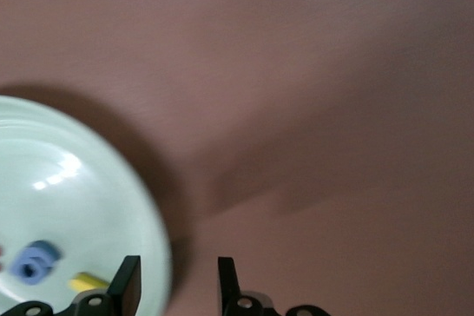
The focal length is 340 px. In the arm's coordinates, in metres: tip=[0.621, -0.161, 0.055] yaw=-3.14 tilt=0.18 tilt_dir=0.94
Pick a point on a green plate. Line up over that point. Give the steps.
Green plate: at (11, 171)
Going straight down, the gripper lands at: (192, 231)
Error right in the image ≈ -0.117 m
Error up in the image ≈ 0.041 m
Image right, in the arm's axes = (cos(yaw), sin(yaw)) = (cos(-3.14), sin(-3.14)) = (-1.000, -0.002)
Image up, in the arm's axes = (-sin(yaw), cos(yaw)) = (0.002, -1.000)
Move = error right · image right + error up · image up = -0.117 · (-1.000, -0.002) + 0.041 · (0.002, -1.000) = (0.117, -0.041) m
Goal = tip + move = (0.621, -0.161) + (0.117, -0.041) = (0.738, -0.202) m
Distance to move = √(0.117² + (-0.041)²) = 0.124 m
Already lined up (within 0.02 m)? 0.124 ≥ 0.02, so no
